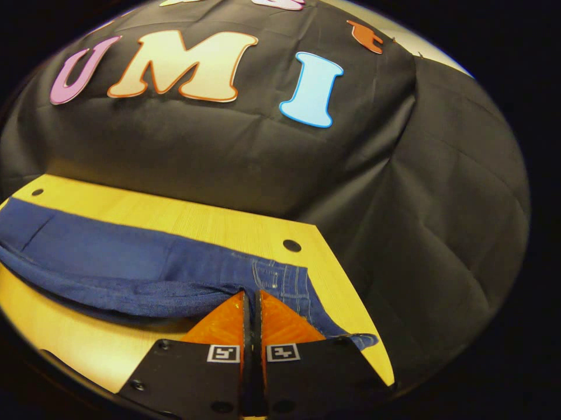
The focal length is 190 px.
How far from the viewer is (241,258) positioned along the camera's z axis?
1.218ft

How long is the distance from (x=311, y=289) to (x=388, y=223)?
538mm

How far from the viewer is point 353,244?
0.842 metres

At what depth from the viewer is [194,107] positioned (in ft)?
1.290

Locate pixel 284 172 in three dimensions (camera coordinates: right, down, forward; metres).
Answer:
(0.016, -0.130, 0.574)

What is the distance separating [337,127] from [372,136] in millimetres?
173

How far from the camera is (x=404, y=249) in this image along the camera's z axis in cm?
61.5

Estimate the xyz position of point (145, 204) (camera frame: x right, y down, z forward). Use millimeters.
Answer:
(-382, -21, 436)

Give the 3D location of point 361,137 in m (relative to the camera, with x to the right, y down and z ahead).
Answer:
(0.298, -0.291, 0.583)

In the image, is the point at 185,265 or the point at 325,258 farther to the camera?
the point at 325,258

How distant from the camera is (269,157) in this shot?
531 millimetres

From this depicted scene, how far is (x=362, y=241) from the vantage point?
2.666ft

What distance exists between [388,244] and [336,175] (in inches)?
15.46

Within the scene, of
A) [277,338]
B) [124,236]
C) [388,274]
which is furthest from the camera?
[388,274]

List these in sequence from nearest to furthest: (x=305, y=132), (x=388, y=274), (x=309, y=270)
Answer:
1. (x=309, y=270)
2. (x=305, y=132)
3. (x=388, y=274)

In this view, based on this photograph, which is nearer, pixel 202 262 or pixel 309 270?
pixel 202 262

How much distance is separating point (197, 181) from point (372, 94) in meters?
0.707

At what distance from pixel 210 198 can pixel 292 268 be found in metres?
0.339

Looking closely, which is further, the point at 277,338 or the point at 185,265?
the point at 185,265

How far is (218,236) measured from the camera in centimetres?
43.8

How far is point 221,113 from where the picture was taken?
0.425 meters

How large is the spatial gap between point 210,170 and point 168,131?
18.2 centimetres

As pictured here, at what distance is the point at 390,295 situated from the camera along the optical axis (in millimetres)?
607
